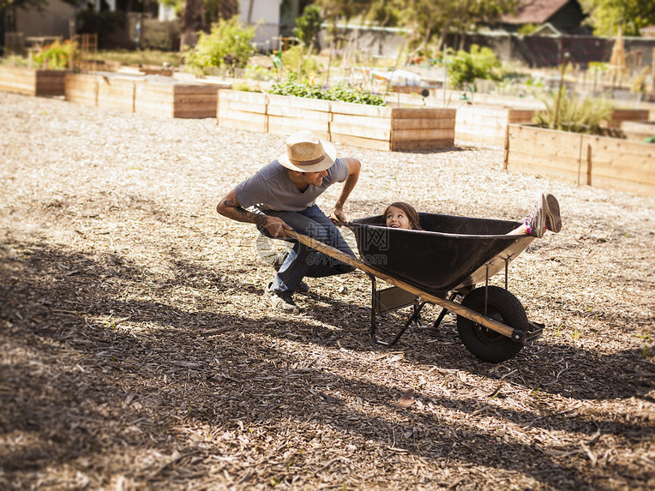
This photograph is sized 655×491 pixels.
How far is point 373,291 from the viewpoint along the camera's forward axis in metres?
3.86

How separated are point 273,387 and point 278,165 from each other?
1.45m

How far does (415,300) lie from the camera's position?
156 inches

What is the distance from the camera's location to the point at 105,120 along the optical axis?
10.2 metres

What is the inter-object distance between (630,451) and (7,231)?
8.94 ft

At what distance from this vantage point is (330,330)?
4137 mm

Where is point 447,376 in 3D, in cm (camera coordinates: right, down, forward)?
(62, 68, 363)

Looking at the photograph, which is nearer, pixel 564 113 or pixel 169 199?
pixel 169 199

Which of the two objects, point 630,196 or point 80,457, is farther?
point 630,196

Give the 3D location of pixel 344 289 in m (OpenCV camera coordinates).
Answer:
(0.12, 0.31, 4.90)

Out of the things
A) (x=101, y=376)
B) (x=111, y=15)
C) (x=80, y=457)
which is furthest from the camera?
(x=111, y=15)

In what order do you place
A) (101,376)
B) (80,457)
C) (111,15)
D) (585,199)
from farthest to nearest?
(111,15) > (585,199) > (101,376) > (80,457)

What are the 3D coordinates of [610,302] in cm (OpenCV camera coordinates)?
(194, 39, 478)

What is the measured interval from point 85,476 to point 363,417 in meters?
1.28

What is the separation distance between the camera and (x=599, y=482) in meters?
2.70

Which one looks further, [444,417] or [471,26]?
[471,26]

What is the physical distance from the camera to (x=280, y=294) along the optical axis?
4369 mm

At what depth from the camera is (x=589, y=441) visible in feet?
9.96

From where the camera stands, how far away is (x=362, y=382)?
3.50 meters

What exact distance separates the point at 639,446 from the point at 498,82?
642 inches

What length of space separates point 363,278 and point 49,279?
7.44 ft

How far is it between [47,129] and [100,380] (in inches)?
230

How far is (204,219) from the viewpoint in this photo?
602 cm
